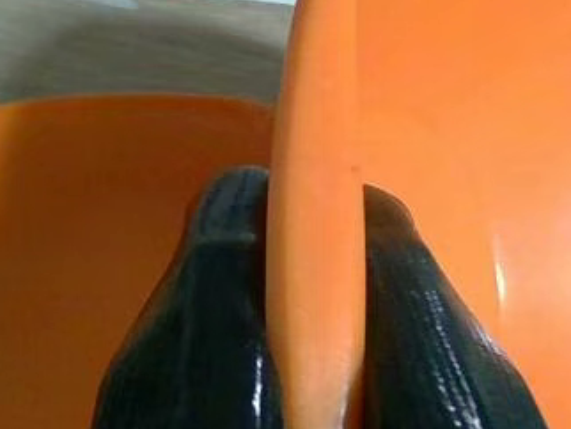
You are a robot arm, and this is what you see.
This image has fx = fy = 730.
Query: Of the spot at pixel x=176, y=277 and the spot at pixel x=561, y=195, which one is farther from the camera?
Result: spot at pixel x=561, y=195
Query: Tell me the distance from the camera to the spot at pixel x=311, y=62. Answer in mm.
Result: 73
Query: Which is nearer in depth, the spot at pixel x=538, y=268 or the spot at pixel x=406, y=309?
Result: spot at pixel x=406, y=309
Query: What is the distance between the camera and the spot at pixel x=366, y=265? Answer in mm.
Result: 70
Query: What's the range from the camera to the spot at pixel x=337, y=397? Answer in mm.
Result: 64
